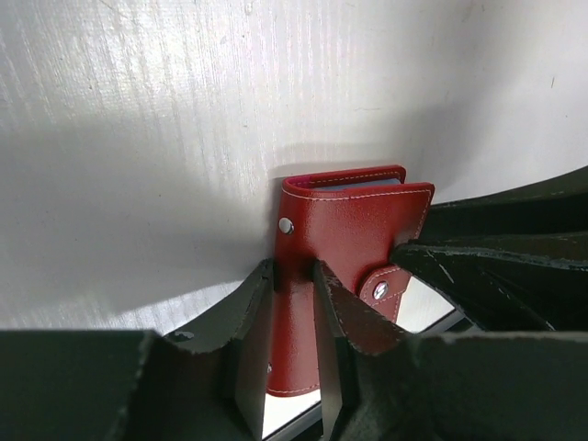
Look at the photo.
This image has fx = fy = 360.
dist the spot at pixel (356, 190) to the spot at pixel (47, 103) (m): 0.101
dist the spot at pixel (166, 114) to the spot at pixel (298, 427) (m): 0.203
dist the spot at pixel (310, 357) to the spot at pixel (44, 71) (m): 0.149
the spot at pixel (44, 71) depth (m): 0.083
